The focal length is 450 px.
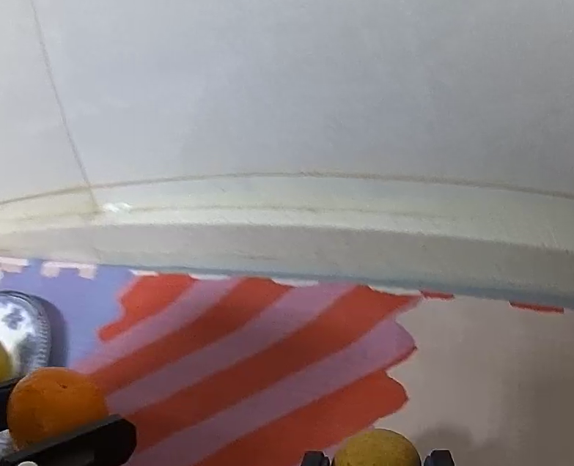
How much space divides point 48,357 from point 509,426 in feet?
0.79

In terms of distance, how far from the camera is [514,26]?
0.15 meters

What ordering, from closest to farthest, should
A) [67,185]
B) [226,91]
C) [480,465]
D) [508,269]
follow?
[480,465] < [508,269] < [226,91] < [67,185]

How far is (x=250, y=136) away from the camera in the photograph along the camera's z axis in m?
0.22

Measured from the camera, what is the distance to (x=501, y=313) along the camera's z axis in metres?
0.19

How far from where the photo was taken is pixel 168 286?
0.26m

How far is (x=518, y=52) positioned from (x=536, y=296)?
0.11 m

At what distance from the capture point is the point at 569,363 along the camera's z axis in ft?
0.53

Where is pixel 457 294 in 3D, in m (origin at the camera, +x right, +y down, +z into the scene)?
(0.081, 0.028, 0.204)

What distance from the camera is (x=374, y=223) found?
0.21 meters

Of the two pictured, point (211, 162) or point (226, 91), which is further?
point (211, 162)

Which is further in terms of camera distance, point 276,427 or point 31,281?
point 31,281

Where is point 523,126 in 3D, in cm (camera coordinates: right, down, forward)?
(9.4, -4.9, 16.8)

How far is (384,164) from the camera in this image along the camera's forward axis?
0.20 meters

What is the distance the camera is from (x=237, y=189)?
242mm

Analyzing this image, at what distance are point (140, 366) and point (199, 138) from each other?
4.73 inches

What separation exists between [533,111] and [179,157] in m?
0.18

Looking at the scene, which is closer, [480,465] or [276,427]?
[480,465]

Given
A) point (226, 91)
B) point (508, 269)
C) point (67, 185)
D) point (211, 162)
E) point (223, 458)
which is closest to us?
point (223, 458)

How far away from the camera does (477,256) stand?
0.630 ft

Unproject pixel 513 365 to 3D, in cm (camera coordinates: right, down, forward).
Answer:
(9.6, 5.4, 16.8)

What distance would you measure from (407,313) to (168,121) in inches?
6.23

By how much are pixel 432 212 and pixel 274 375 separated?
104mm
